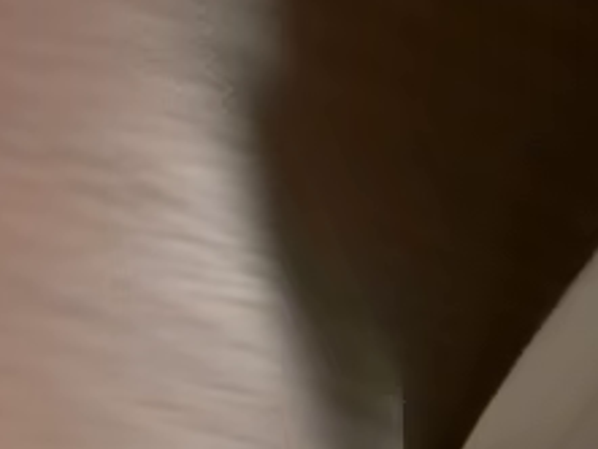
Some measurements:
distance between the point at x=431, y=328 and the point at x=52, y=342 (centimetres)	3.8
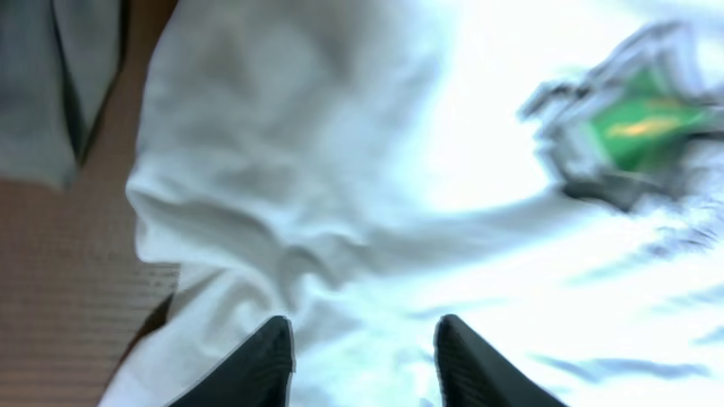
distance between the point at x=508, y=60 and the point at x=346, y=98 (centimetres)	8.9
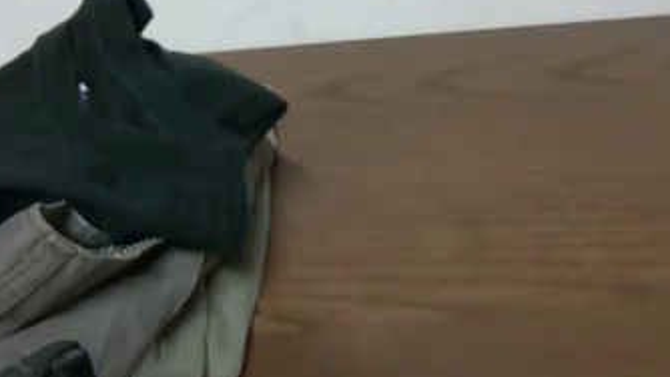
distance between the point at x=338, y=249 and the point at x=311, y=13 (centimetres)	29.8
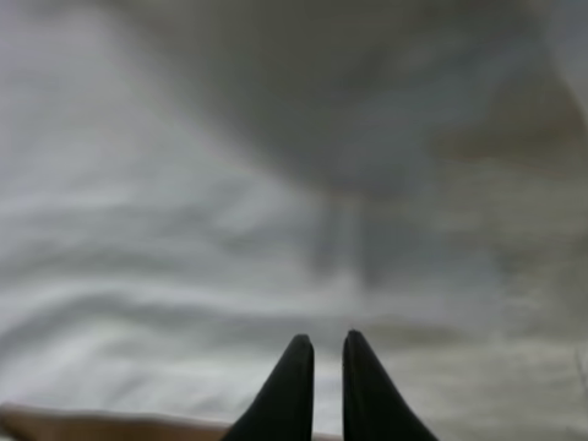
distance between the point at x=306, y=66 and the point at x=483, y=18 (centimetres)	3.6
